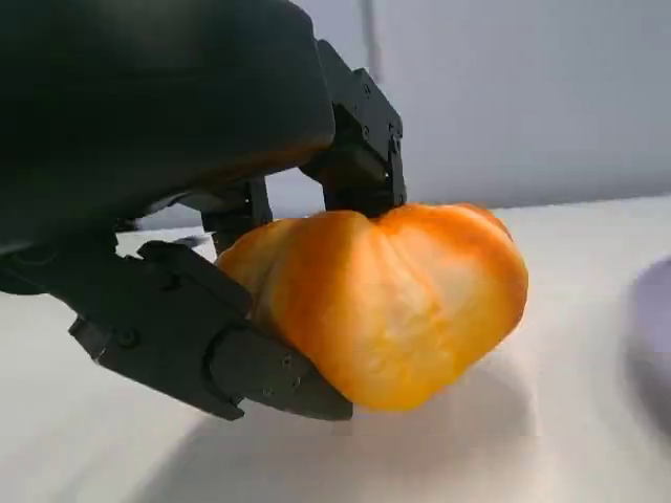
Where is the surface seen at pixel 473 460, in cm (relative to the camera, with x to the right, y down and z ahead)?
(4.9, 7.7, 15.2)

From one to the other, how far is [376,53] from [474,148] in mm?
135

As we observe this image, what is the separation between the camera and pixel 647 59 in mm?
352

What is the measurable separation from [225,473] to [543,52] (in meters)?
0.41

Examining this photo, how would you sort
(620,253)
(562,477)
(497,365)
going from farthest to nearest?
1. (620,253)
2. (497,365)
3. (562,477)

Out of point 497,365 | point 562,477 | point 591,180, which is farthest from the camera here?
point 591,180

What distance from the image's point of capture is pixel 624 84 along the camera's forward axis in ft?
1.19

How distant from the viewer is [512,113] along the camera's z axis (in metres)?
0.40

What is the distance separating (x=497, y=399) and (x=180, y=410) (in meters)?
0.15

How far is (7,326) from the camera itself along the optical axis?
356 mm

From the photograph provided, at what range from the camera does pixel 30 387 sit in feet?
0.83

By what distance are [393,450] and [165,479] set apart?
0.09m

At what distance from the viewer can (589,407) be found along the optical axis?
0.17 metres

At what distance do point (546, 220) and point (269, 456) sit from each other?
0.34 metres

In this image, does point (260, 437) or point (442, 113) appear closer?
point (260, 437)

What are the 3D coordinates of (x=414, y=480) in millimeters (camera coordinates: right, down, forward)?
(27, 82, 148)

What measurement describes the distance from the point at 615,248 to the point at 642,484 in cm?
22.3

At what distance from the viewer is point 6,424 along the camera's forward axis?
219mm

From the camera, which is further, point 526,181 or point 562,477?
point 526,181

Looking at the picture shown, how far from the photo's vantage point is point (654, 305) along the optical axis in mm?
229

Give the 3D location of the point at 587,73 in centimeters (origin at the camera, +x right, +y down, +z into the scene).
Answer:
(22.1, -16.2, 36.7)

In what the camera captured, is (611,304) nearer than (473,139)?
Yes

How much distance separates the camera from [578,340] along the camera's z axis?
8.30 inches
